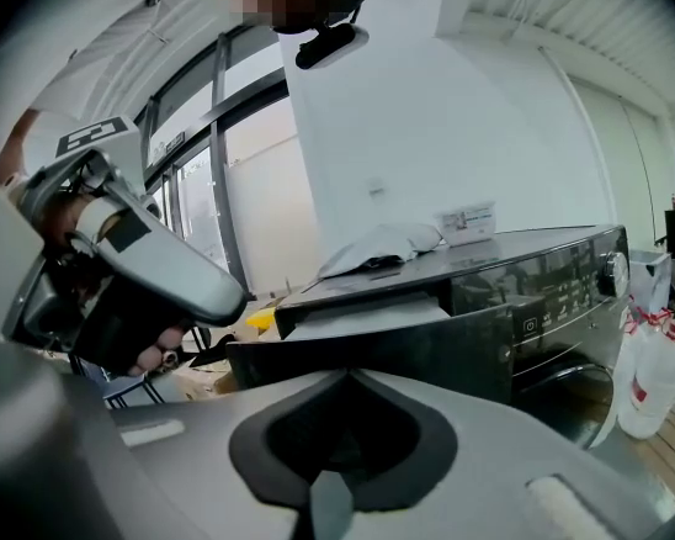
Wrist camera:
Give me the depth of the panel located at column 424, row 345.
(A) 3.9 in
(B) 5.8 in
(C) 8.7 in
(A) 3.9 in
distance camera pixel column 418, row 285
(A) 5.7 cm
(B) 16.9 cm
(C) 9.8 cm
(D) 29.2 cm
(B) 16.9 cm
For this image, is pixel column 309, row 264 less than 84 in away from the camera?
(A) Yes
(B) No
(A) Yes
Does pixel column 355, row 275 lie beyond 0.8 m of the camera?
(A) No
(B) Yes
(A) No
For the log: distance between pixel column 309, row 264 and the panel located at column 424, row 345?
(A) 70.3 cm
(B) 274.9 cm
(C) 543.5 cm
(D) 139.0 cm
(D) 139.0 cm
